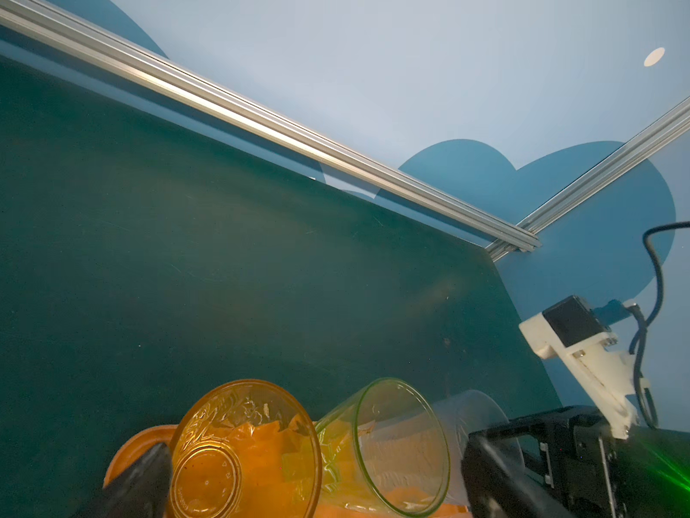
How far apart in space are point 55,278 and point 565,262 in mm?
918

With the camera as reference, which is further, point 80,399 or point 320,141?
point 320,141

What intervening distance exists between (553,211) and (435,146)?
0.37 m

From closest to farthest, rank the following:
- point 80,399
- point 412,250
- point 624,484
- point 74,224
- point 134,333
point 624,484, point 80,399, point 134,333, point 74,224, point 412,250

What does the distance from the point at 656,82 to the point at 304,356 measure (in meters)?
0.71

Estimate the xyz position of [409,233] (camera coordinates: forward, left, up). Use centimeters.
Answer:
(64.4, -13.3, 4.6)

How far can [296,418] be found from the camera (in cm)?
16.8

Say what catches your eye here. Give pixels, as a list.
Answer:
- amber glass (244, 447)

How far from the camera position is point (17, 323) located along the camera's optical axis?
8.34 inches

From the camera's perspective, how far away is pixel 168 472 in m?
0.08

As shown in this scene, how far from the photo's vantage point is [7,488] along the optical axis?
0.531 feet

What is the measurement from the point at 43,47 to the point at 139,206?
0.22 metres

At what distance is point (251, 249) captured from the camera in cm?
38.9

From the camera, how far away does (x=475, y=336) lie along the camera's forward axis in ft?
1.87

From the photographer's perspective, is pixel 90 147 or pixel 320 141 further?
pixel 320 141

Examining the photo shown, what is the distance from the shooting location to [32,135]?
309 millimetres

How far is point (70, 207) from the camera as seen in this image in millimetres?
287

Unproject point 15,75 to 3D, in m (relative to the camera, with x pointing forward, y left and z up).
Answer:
(0.338, 0.404, 0.211)
